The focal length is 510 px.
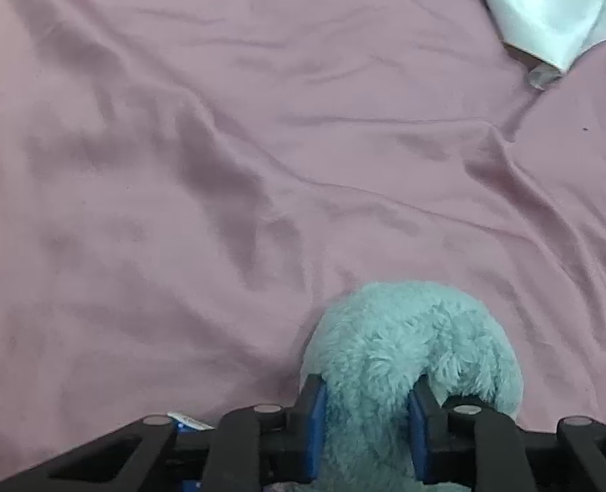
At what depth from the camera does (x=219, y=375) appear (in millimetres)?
189

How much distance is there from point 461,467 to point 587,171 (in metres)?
0.25

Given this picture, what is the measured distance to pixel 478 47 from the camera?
0.952 ft

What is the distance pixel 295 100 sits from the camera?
0.24 metres

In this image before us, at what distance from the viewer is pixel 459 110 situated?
265mm

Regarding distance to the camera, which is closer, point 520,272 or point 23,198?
point 23,198

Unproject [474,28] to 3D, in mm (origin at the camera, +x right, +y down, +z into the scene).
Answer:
(109, -144, 296)

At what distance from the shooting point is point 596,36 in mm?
314

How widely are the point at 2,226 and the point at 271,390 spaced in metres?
0.14

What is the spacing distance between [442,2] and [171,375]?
27.8 centimetres

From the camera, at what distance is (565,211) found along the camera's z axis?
0.25m

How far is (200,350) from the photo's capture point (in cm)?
19.1

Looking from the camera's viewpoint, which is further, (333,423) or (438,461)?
(333,423)

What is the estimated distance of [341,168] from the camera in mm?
231

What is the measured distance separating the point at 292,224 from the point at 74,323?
9.9 cm

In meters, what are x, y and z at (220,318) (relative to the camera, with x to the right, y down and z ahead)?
(-0.033, 0.028, 0.196)

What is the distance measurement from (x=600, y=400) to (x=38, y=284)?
0.26 metres

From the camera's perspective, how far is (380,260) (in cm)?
21.8

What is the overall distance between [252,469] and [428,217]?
17.5 cm

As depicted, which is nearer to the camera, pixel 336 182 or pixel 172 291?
pixel 172 291

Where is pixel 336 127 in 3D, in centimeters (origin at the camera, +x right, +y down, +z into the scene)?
(1.5, -5.7, 24.0)

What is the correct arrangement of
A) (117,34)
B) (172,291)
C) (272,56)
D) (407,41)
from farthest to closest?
(407,41) > (272,56) > (117,34) > (172,291)

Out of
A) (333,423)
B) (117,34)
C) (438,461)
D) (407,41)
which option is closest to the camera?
(438,461)
